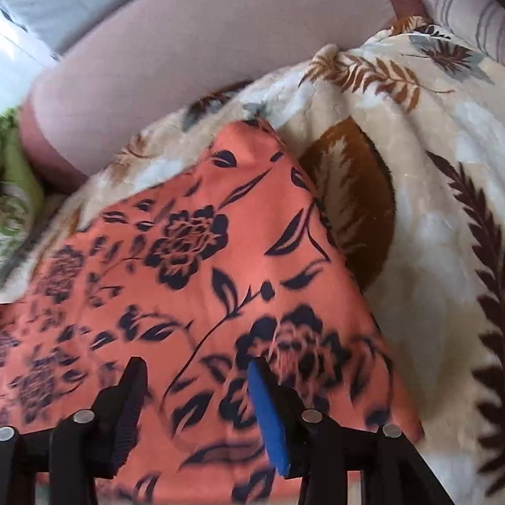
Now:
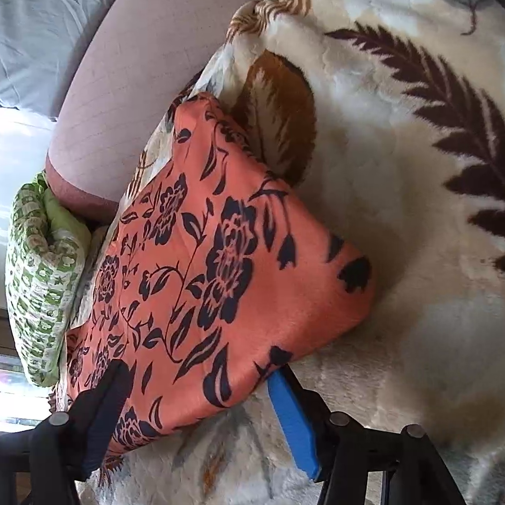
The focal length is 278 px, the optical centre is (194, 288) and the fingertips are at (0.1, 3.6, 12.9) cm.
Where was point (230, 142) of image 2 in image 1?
[331, 244]
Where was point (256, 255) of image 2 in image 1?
[334, 398]
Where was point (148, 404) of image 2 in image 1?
[134, 474]
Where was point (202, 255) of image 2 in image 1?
[231, 334]
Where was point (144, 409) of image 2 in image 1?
[128, 477]
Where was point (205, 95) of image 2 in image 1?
[268, 127]
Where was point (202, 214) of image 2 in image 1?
[248, 289]
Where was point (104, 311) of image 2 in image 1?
[51, 312]
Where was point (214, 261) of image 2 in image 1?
[248, 351]
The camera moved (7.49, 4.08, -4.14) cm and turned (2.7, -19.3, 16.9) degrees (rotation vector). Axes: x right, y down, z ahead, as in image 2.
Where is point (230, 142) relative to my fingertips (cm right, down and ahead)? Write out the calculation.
Same point in image 1: (331, 244)
Lens distortion: large, but it mostly cancels out here
Without the rotation = (331, 244) rotated by (-2.7, 19.3, -16.9) degrees = (448, 184)
Shift in x = 448 - 230 = 218 px
Pixels from centre = 448 - 194 = 254 px
Depth = (focal length × move right - pixels from centre × move ahead) / shift = (278 × 7.49 - 254 × (-4.14)) / 218 = (2082.22 - (-1051.56)) / 218 = 3133.78 / 218 = 14.4 cm
Right of the camera ≈ 2.1 cm
Down from the camera ≈ -8.5 cm
From the fingertips = (right, down, depth) - fingertips = (2.1, -8.5, 14.4) - (0.1, 3.6, 12.9) = (2.0, -12.1, 1.5) cm
Between the fingers? no
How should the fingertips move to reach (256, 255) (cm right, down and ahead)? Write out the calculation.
Same point in image 1: (334, 398)
Lens distortion: too large to triangulate
Estimated depth ≈ 11.3 cm
Right of the camera = (x - centre x) × depth / focal length = (256 - 194) × 11.3 / 278 = 2.5 cm
Down from the camera = (y - centre y) × depth / focal length = (255 - 288) × 11.3 / 278 = -1.3 cm
From the fingertips = (right, down, depth) - fingertips = (2.5, -1.3, 11.3) - (0.1, 3.6, 12.9) = (2.4, -4.9, -1.6) cm
Between the fingers? no
